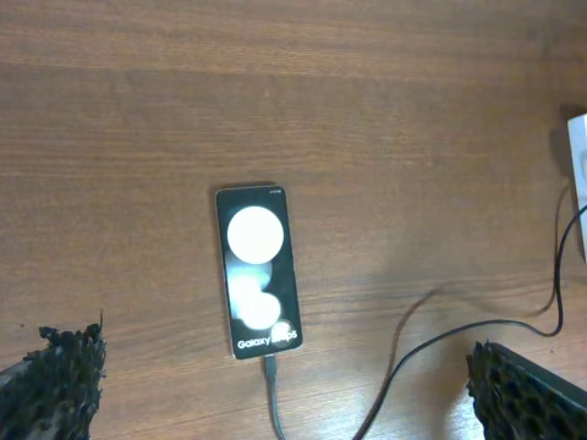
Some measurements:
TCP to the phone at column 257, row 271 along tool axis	260 mm.
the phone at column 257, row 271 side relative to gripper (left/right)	Left.
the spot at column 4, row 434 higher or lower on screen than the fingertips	Lower.
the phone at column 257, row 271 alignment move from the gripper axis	36 mm to the left, 147 mm down.
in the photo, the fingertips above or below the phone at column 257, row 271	Below.
